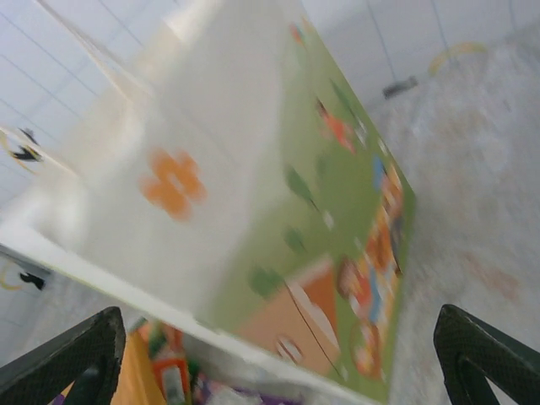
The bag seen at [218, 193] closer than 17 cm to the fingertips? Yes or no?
Yes.
